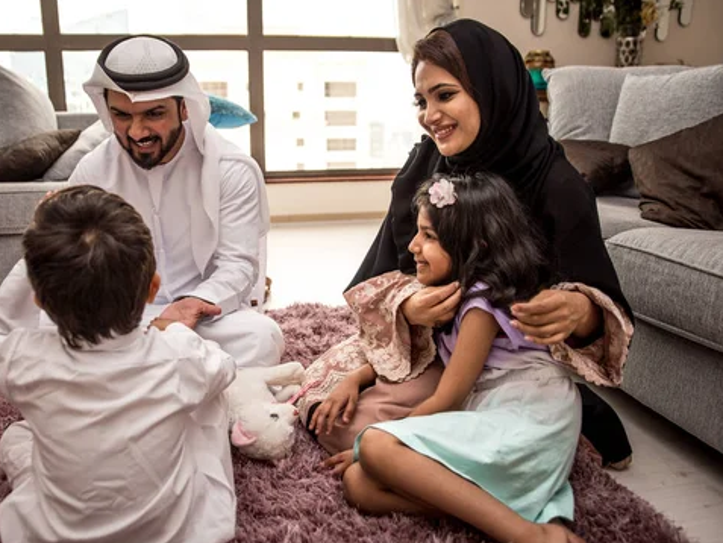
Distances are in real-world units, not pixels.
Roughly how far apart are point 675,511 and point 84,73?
179 inches

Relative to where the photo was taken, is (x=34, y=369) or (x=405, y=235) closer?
(x=34, y=369)

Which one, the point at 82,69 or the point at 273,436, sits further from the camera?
the point at 82,69

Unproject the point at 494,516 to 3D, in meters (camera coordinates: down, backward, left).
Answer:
(0.45, -1.14, -0.24)

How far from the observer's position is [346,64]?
5.06 meters

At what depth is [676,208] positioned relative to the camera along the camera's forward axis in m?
1.96

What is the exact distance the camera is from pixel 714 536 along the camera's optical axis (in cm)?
130

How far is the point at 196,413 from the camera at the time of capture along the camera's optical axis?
124 centimetres

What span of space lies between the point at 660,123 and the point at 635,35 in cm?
285

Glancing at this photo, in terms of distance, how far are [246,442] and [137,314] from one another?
519mm

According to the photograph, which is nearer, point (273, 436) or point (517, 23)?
point (273, 436)

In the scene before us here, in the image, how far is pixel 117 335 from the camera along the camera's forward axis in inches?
39.9

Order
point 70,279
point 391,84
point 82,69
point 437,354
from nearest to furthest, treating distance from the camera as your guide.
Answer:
point 70,279
point 437,354
point 82,69
point 391,84

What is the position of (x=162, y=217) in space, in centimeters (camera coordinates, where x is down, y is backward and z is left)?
(-16, -180, 59)

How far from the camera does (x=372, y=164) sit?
530 centimetres

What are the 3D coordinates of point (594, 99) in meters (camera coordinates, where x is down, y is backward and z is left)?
(-0.80, -2.92, -1.08)

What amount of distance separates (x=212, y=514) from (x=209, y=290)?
68cm

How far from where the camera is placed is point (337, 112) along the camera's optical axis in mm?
5235

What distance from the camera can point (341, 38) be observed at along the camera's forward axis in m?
4.80

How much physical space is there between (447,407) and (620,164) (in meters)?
1.66

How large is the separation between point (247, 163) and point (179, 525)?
3.59ft

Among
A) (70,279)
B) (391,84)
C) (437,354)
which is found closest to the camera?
(70,279)

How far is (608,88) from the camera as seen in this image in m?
2.94
